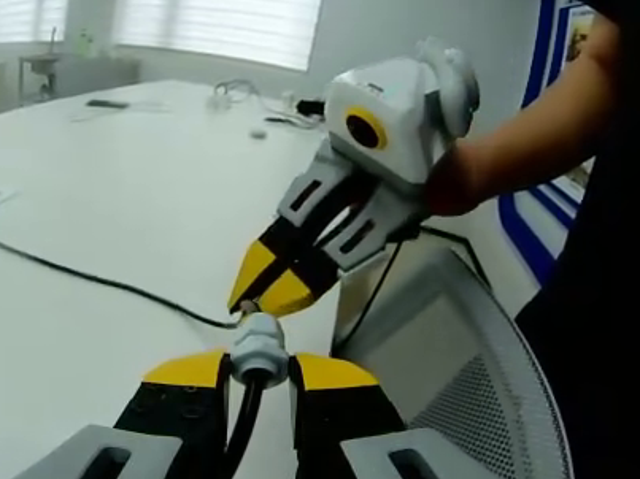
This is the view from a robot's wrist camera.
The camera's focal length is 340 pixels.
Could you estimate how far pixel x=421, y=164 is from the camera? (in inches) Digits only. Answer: 6.9
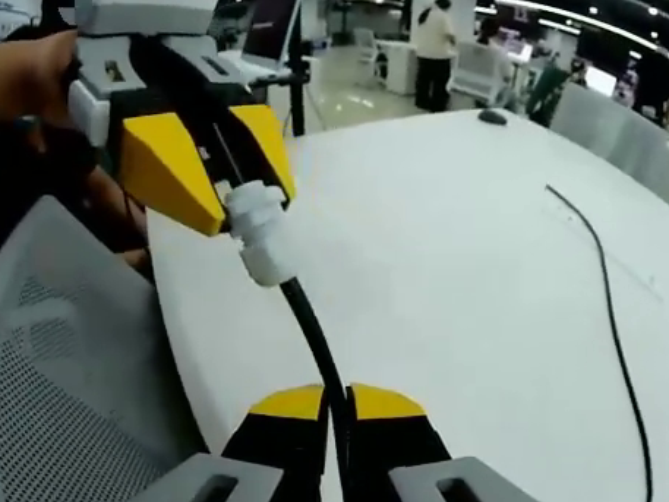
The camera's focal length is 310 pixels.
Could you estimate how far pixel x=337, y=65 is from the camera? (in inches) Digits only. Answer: 184.5
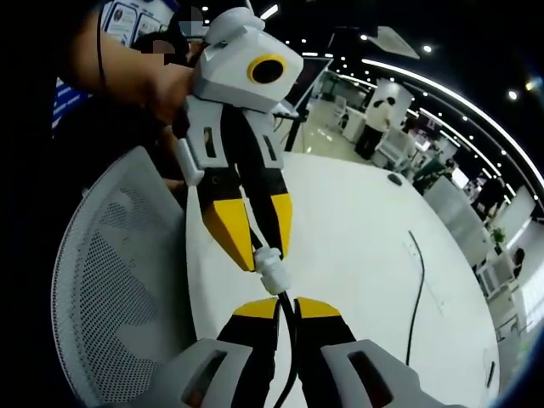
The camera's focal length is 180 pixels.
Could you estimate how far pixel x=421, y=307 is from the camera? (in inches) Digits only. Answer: 12.2
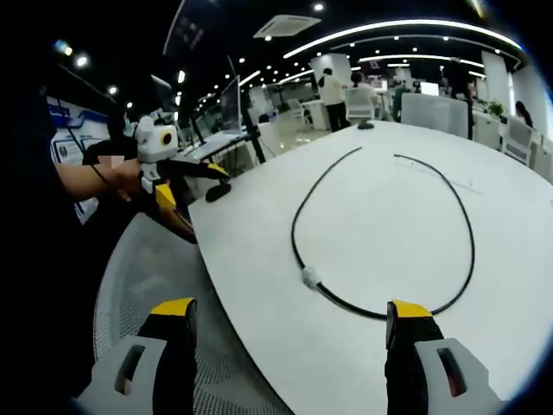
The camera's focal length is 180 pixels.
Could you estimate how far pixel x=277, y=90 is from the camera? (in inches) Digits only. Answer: 199.4
